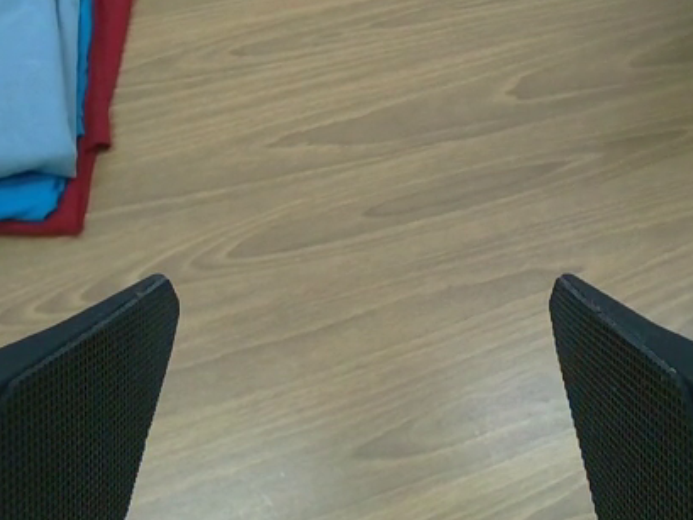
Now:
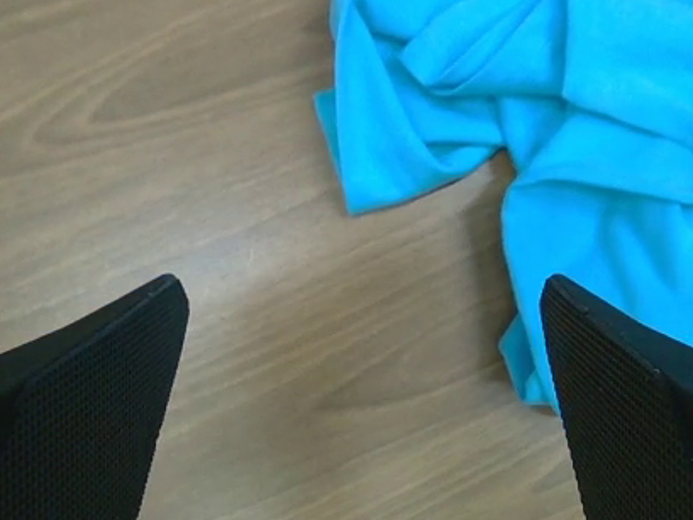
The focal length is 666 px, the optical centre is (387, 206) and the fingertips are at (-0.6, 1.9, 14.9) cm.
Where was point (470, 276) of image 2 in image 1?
[464, 373]
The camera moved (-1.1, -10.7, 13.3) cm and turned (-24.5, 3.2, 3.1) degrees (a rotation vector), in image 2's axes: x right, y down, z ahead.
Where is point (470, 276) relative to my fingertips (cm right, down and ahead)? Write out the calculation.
In image 1: (464, 373)
Lens distortion: small
With the camera's turn undone = (464, 373) rotated by (24.5, -3.2, -3.1) degrees = (426, 80)
Shift in y = 80 - 276 = -196 px
Pixels from centre = 80 - 206 = -126 px
Depth = (focal length · move down - pixels from centre · move ahead) / shift = (666 · (-10.7) - (-126) · 13.3) / (-196) = (-7126.2 - (-1675.8)) / (-196) = -5450.4 / (-196) = 27.8 cm
Right of the camera = (x - centre x) · depth / focal length = (470 - 387) · 27.8 / 666 = 3.5 cm
Down from the camera = (y - centre y) · depth / focal length = (276 - 206) · 27.8 / 666 = 2.9 cm
From the fingertips = (right, down, depth) - fingertips = (3.5, 2.9, 27.8) - (-0.6, 1.9, 14.9) = (4.1, 1.0, 12.9) cm
Between the fingers? no
